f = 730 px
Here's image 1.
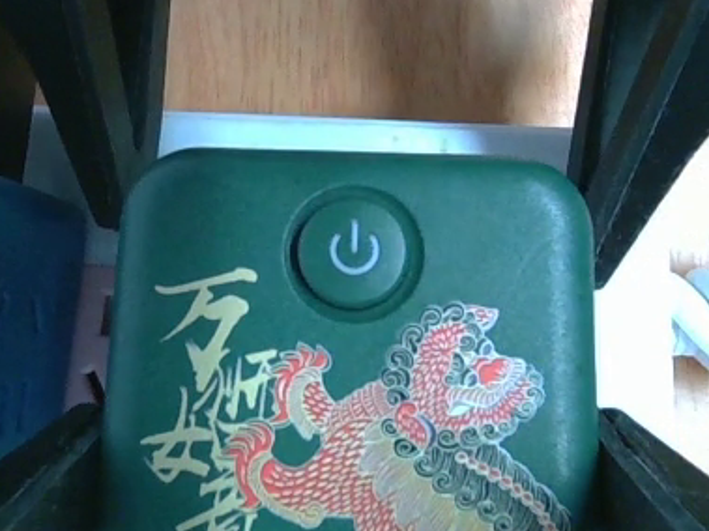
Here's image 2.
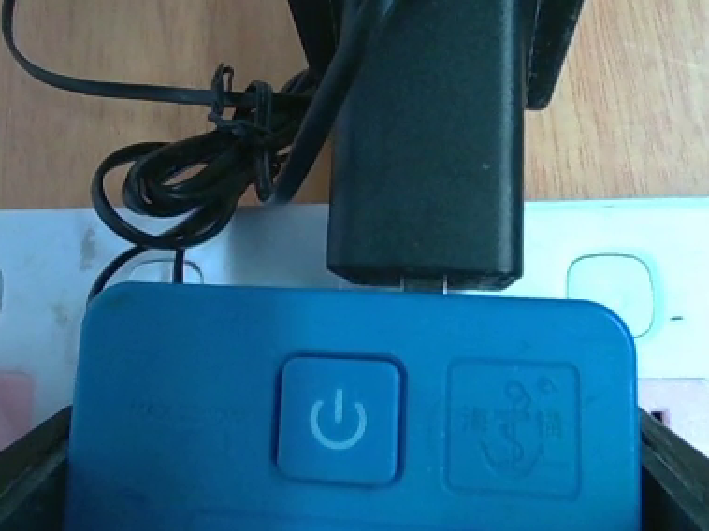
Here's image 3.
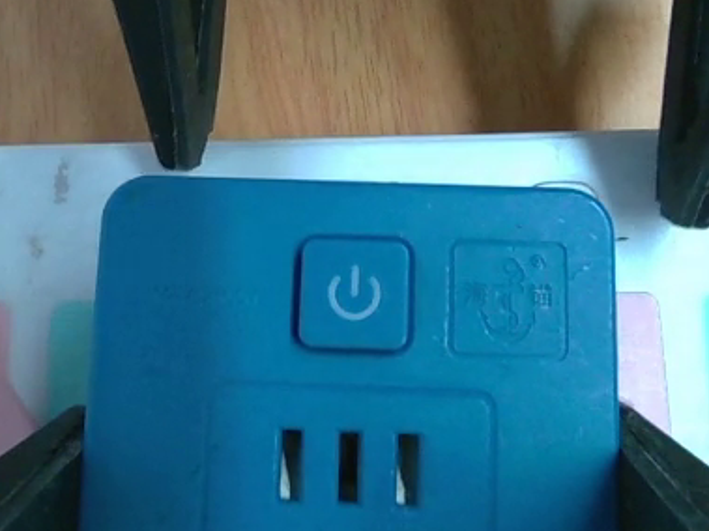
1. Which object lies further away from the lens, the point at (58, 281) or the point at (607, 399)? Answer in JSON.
{"result": "point at (58, 281)"}
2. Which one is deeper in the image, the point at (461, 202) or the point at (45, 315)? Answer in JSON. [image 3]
{"result": "point at (45, 315)"}
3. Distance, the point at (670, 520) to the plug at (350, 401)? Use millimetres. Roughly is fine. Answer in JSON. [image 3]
{"result_mm": 34}
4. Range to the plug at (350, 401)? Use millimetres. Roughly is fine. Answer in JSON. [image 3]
{"result_mm": 82}
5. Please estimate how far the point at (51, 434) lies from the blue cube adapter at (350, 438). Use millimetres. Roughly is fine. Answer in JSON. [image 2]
{"result_mm": 33}
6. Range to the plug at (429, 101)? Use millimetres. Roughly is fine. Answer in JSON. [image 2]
{"result_mm": 93}
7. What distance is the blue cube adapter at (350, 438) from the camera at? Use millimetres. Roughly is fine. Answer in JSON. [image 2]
{"result_mm": 74}
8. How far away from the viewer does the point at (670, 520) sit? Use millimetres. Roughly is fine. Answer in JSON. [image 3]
{"result_mm": 76}
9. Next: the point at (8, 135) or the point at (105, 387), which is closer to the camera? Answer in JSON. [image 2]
{"result": "point at (105, 387)"}
